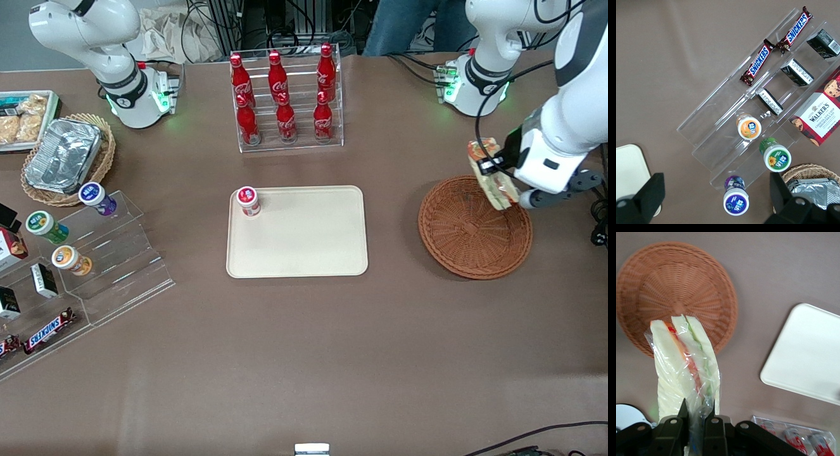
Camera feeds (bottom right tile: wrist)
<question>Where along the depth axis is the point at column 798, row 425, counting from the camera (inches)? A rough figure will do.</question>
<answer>26 in</answer>
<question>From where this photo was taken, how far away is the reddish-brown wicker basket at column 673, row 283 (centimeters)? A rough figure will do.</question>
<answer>45 cm</answer>
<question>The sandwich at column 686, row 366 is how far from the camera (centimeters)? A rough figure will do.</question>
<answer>14 cm</answer>
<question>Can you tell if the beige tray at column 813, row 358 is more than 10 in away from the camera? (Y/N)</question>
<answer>Y</answer>
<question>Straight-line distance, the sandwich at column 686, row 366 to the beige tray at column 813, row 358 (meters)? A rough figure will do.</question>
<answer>0.51 m</answer>
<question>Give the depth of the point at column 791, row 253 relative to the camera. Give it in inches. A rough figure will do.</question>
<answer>18 in</answer>
